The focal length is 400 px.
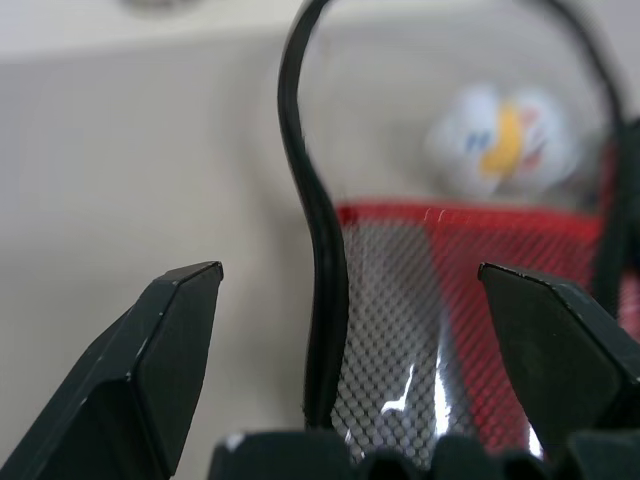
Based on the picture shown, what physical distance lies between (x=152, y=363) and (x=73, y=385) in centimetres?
1.1

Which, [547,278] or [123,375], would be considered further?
[547,278]

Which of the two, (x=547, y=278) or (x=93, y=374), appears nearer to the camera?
(x=93, y=374)

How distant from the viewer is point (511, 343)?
0.287ft

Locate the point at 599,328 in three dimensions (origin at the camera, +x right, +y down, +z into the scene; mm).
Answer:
(47, 14, 66)

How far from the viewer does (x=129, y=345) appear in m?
0.062

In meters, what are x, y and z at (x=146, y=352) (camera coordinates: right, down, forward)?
(-0.027, 0.017, 0.062)

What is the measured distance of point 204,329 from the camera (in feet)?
0.284

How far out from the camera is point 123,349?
62 mm

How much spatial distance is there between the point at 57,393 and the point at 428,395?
0.103 meters

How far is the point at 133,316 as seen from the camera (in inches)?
2.67

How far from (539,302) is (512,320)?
11 millimetres

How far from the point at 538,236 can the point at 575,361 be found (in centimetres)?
9.0

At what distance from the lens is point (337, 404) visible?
122 millimetres

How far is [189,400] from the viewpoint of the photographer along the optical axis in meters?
0.076

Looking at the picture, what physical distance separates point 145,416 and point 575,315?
0.073 metres

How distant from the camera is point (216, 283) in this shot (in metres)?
0.098

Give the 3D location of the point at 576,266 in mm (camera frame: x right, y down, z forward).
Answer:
(90, 8, 137)

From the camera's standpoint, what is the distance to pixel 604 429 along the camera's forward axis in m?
0.062

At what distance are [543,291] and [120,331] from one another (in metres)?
0.078
